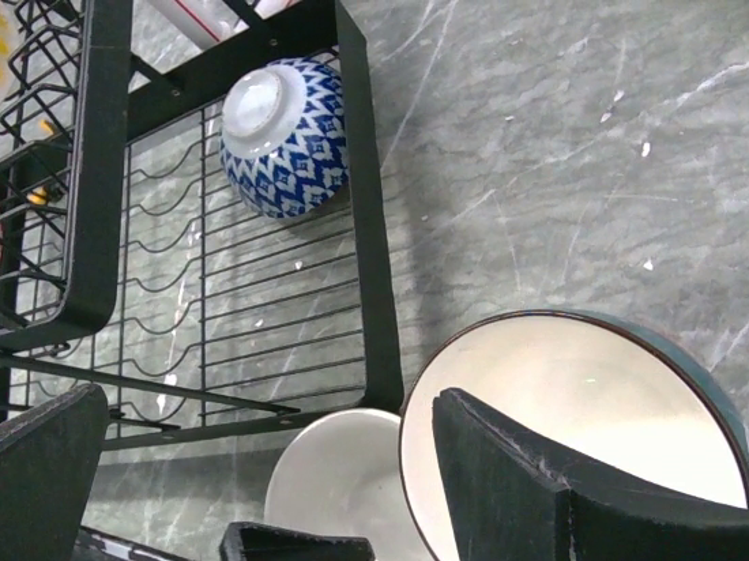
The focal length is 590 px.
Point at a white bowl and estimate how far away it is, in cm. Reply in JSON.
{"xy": [334, 496], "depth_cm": 36.6}
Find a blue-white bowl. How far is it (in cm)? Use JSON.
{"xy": [282, 136], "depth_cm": 37.9}
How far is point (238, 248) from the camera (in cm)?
47.4
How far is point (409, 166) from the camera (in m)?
0.407
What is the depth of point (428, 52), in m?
0.420
